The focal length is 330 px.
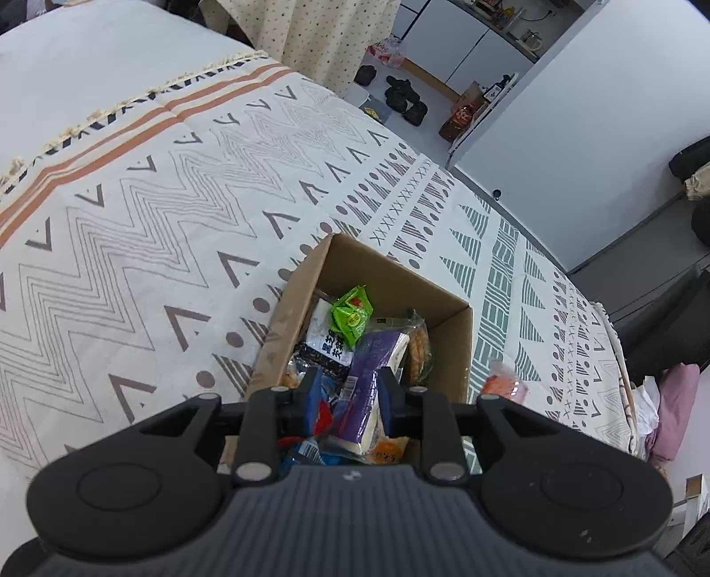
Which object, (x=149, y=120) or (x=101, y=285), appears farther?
(x=149, y=120)

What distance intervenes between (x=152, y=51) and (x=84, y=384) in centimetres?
61.1

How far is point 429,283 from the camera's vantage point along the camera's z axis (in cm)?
28.4

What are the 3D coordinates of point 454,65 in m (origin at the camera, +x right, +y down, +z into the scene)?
(0.789, -1.747, 1.974)

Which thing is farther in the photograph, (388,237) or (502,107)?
(502,107)

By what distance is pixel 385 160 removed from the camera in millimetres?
547

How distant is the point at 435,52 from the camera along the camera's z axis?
1.956 m

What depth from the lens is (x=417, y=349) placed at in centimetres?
29.0

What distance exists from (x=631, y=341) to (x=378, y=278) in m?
0.785

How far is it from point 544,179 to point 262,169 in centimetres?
142.8

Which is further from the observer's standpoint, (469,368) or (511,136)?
(511,136)

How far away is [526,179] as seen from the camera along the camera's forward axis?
4.448ft

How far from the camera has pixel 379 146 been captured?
558 mm

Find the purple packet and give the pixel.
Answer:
(372, 361)

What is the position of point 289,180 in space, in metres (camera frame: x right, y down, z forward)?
(-0.081, -0.151, 0.409)

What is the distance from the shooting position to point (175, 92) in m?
0.398

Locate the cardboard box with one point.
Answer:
[284, 320]

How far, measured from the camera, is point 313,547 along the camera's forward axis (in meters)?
0.040

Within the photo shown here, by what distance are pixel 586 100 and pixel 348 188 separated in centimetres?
129.3
